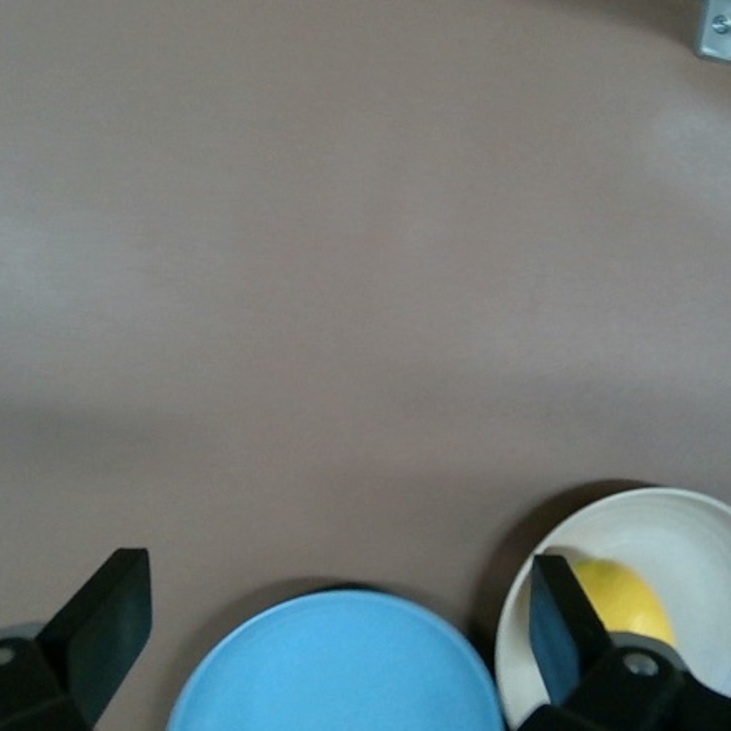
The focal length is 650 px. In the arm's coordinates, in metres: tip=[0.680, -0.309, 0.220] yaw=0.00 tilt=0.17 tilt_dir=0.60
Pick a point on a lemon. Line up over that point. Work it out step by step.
Lemon: at (628, 604)
Where the gripper would land: (312, 450)
Gap right in the image: about 0.183 m
Gap up in the image: about -0.095 m
Image right, in the arm's axes = (cos(yaw), sin(yaw)) = (cos(0.00), sin(0.00)) = (1.000, 0.000)
Image up, in the arm's axes = (-sin(yaw), cos(yaw)) = (0.000, 1.000)
Move = gap right * image right + gap up * image up = 0.183 * (1.000, 0.000) + (-0.095) * (0.000, 1.000) = (0.183, -0.095) m
New position = tip + move = (0.680, -0.309) + (0.183, -0.095) = (0.863, -0.404) m
Length of the move = sqrt(0.183^2 + (-0.095)^2) = 0.206 m
Lined up already (within 0.02 m)? 0.206 >= 0.02, so no
